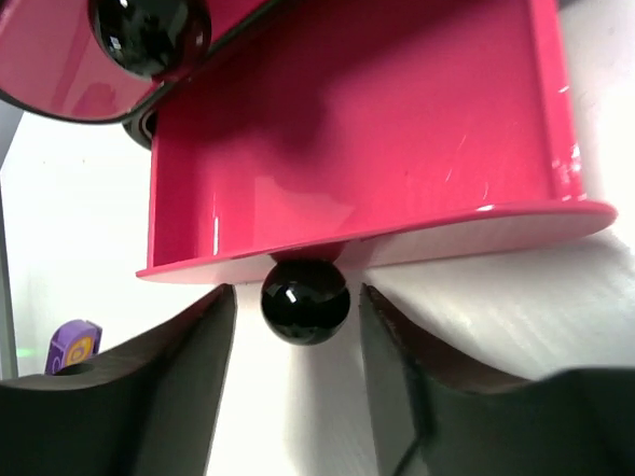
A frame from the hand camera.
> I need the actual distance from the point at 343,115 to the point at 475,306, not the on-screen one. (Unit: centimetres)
8.7 centimetres
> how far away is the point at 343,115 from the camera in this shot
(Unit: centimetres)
16.7 centimetres
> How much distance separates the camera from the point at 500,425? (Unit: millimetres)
48 millimetres
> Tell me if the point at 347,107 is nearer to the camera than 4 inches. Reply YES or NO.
NO
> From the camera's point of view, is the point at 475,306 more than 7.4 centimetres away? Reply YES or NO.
YES
